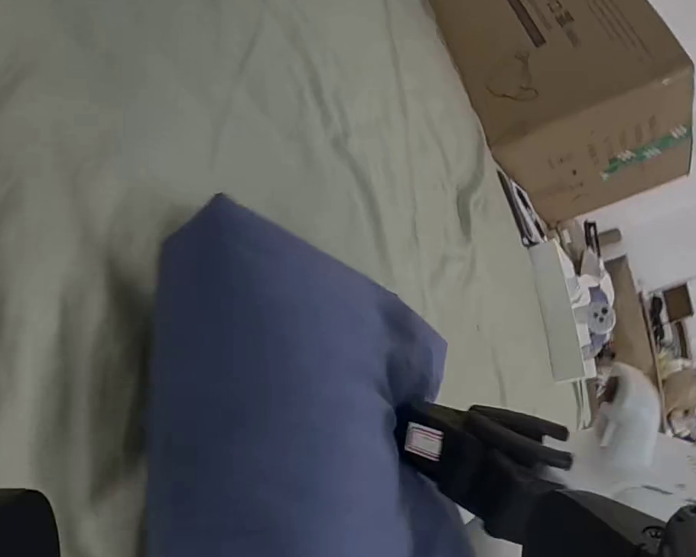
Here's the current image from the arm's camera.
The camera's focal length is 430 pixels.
Question: Give me the direct distance from pixel (184, 24) to pixel (44, 149). [centimetres]
Answer: About 14.9 centimetres

Question: Pixel (184, 24) closer than pixel (44, 149)? Answer yes or no.
Answer: No

Question: I'd like the distance from the camera to pixel (18, 198). [centimetres]
Answer: About 13.6 centimetres

Question: Can you see whether pixel (294, 67) or pixel (85, 71) is farther from the camera?
Answer: Pixel (294, 67)

